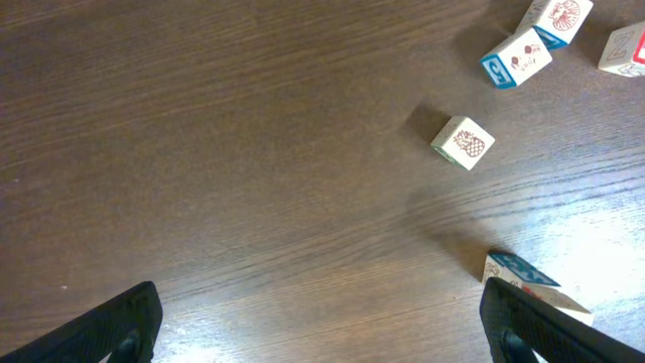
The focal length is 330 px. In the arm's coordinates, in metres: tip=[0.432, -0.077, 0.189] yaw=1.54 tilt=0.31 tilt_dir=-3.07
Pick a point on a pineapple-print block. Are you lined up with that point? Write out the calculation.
Pineapple-print block: pixel (462, 142)
Going straight down, the gripper lands at: (329, 188)
Gap right in the image ~ 0.102 m
Gap up in the image ~ 0.042 m
Image right, in the arm's axes = (cos(yaw), sin(yaw)) = (cos(1.54), sin(1.54)) = (0.031, 1.000)
Image up, in the arm's axes = (-sin(yaw), cos(yaw)) = (-1.000, 0.031)
Move = gap right * image right + gap up * image up = 0.102 * (0.031, 1.000) + 0.042 * (-1.000, 0.031) = (-0.039, 0.103) m
New position = tip + move = (0.432, -0.077) + (-0.039, 0.103) = (0.393, 0.026) m
Distance to move = sqrt((-0.039)**2 + 0.103**2) = 0.110 m
Lined up (within 0.02 m)? 0.110 >= 0.02, so no
